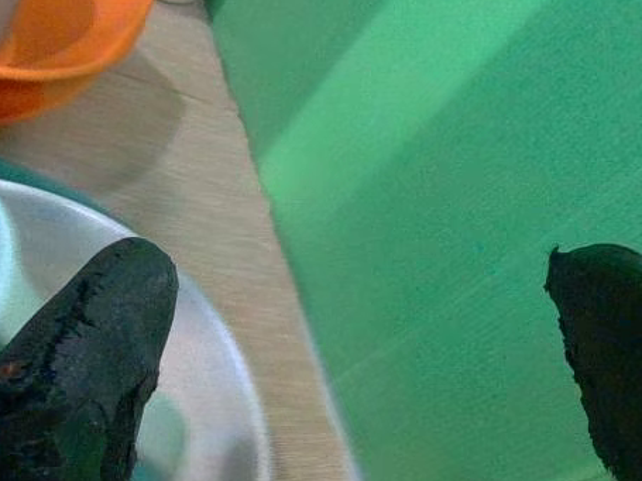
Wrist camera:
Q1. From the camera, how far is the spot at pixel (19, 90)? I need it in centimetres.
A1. 21.9 cm

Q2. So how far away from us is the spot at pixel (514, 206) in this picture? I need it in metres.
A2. 0.224 m

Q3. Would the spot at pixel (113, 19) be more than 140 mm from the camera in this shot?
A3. Yes

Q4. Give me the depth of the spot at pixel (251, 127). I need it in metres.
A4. 0.383 m

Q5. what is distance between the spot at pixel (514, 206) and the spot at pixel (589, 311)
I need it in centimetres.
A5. 14.4 cm

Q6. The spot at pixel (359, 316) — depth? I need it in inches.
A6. 11.1 in

